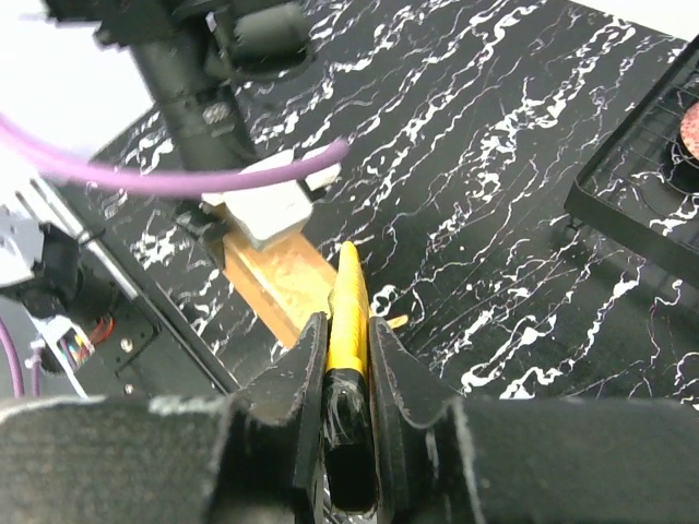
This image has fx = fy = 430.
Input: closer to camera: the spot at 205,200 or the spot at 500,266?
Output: spot at 205,200
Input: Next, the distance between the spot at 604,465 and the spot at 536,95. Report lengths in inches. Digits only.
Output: 24.7
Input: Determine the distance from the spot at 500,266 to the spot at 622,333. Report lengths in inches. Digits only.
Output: 5.3
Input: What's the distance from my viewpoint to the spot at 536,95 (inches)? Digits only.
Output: 22.2
